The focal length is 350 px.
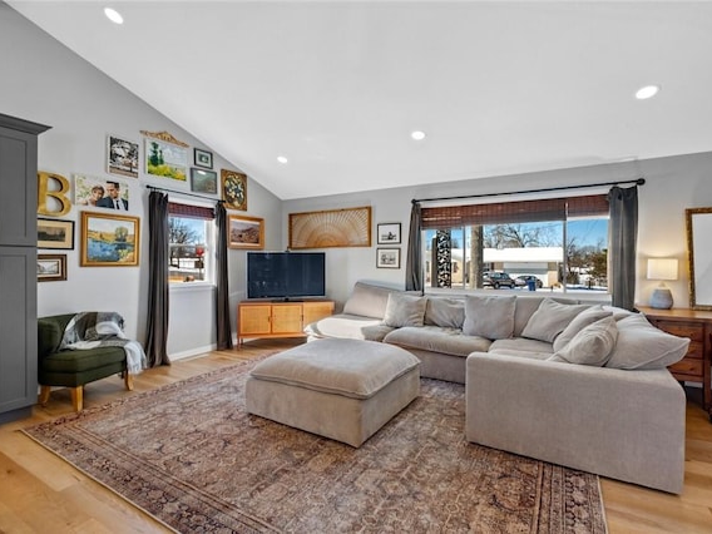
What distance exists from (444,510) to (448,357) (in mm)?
1957

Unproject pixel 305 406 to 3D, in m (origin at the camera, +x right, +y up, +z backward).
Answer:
(-0.35, -0.97, -2.46)

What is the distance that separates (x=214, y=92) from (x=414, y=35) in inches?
83.9

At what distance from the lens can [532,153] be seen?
3828mm

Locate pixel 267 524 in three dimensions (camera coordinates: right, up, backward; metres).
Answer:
(-0.40, -1.18, -1.61)

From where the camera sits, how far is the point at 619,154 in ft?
11.8

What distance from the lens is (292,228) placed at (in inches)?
234

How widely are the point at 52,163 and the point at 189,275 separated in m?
1.89

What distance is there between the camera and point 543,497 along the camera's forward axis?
5.91ft

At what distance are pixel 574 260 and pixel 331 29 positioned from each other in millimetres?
3512

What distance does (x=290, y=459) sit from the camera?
2.15 metres

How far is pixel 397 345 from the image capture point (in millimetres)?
3834

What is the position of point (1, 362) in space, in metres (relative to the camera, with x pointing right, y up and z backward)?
(-2.58, -0.70, -2.57)

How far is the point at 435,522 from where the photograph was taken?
163cm

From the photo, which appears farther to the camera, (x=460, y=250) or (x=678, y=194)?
(x=460, y=250)

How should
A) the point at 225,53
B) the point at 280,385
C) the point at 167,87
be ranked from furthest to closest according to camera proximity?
the point at 167,87 → the point at 225,53 → the point at 280,385

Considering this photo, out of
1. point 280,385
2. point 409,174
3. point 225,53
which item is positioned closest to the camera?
point 280,385

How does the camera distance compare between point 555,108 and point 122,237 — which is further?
point 122,237

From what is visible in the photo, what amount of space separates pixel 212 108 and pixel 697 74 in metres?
4.36

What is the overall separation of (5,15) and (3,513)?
387 centimetres

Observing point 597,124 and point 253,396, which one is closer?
point 253,396

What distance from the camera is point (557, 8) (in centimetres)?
232

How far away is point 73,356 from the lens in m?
2.87
